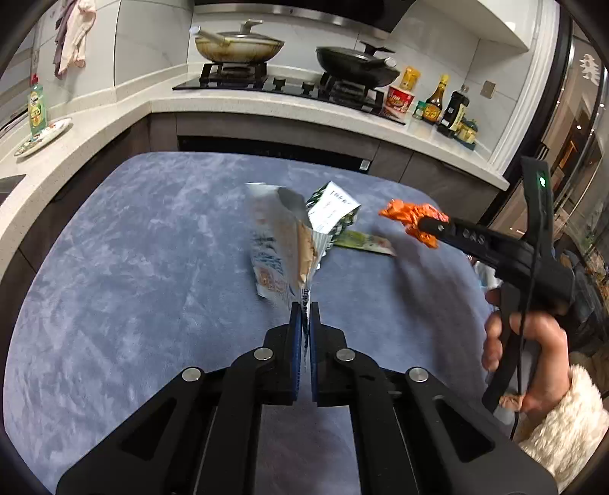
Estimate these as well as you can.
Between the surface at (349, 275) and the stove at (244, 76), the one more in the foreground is the surface at (349, 275).
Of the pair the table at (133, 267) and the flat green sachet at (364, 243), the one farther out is the flat green sachet.
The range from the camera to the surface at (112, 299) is 0.186 m.
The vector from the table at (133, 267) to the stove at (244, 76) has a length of 0.768 m.
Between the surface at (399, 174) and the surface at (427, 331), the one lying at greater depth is the surface at (399, 174).
